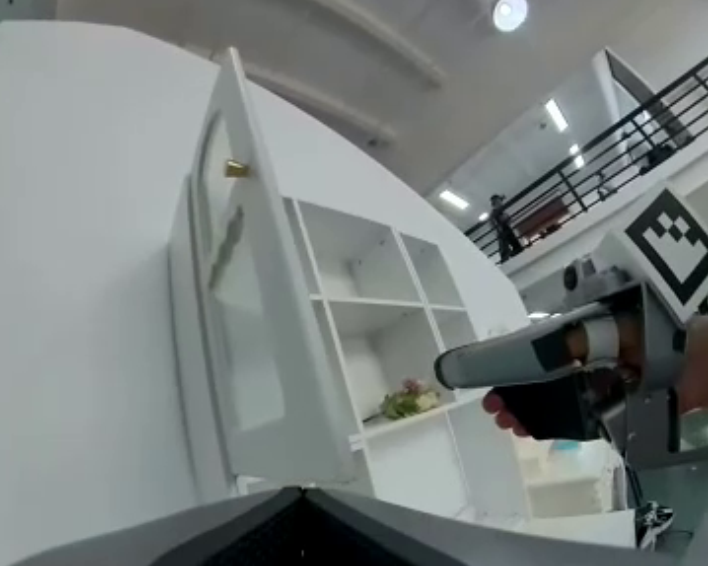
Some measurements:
Prompt: is the camera less than 1.4 m away from point (164, 348)
1. Yes
2. No
Response: 1

Prompt: is the camera less than 1.2 m away from point (501, 328)
1. Yes
2. No
Response: 2

Prompt: is the camera less than 0.2 m away from point (223, 357)
1. Yes
2. No
Response: 2

Prompt: is the camera less than 2 m away from point (180, 121)
1. No
2. Yes
Response: 2

Prompt: is the camera less than 0.4 m away from point (308, 460)
1. Yes
2. No
Response: 1

